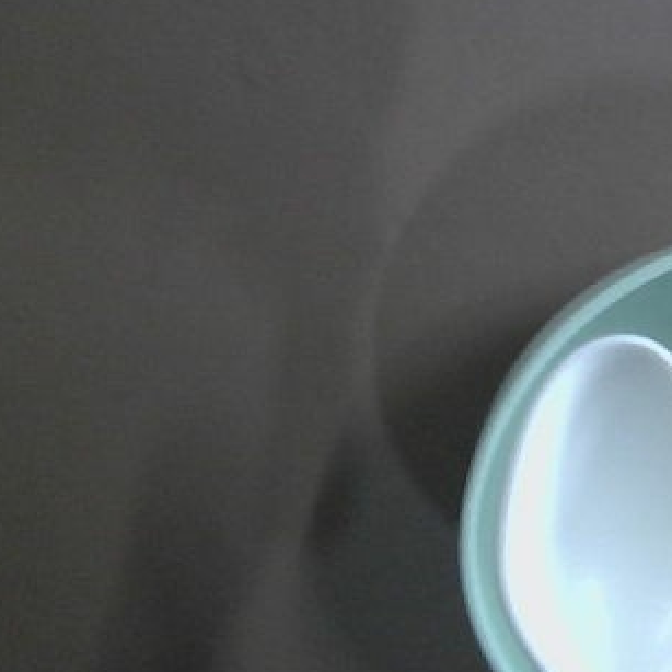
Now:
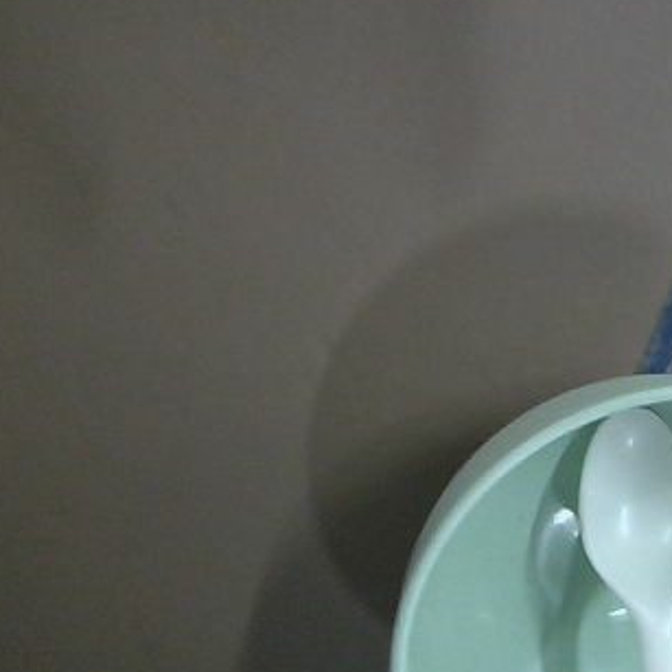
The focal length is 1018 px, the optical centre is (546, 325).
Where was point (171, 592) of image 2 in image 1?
[35, 522]
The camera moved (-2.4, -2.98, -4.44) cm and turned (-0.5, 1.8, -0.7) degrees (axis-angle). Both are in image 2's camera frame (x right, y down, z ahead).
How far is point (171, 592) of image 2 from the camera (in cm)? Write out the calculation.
In image 1: (35, 522)
Lens distortion: small
Without the rotation = (35, 522) rotated by (0.5, -1.8, 0.7) degrees = (-7, 509)
Disparity in x = -7 - 171 = -178 px
Pixels from centre = -7 - 546 = -553 px
Depth = (focal length * move right - pixels from centre * move ahead) / disparity = (1018 * (-2.4) - (-553) * (-4.44)) / (-178) = (-2443.2 - 2455.32) / (-178) = -4898.52 / (-178) = 27.5 cm
